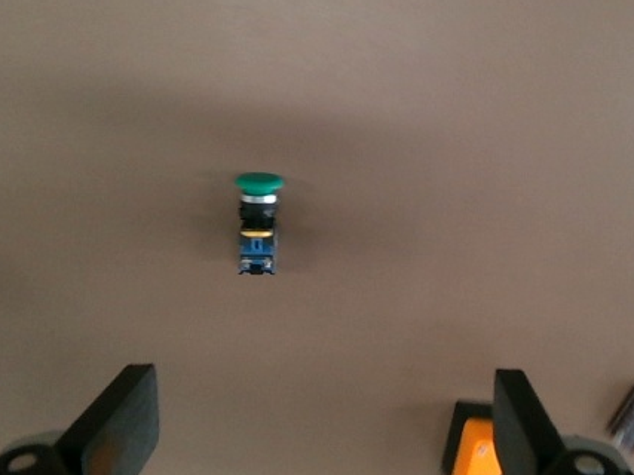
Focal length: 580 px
Give the end-effector-frame move to the orange box located at <472, 468>, all three parts. Round it. Write numbers in words.

ten centimetres to the right, twenty-three centimetres down, thirty-one centimetres forward

